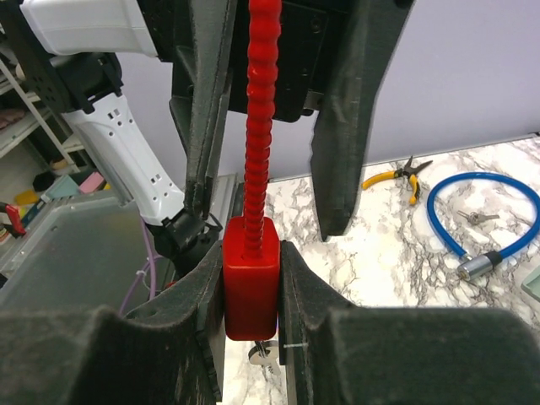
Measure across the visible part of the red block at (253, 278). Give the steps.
Real size: about 1.7 cm
Opposite edges: (224, 278), (278, 278)
Apparent size = 278 - 224 = 54 px
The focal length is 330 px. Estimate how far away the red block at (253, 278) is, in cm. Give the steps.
Distance from the camera = focal length * real size / apparent size = 330 * 1.7 / 54 = 10.4 cm
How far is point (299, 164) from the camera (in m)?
0.812
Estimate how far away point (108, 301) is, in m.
0.612
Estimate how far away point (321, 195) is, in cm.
10.3
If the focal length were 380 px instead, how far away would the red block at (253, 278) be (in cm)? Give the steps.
Distance from the camera = focal length * real size / apparent size = 380 * 1.7 / 54 = 12.0 cm
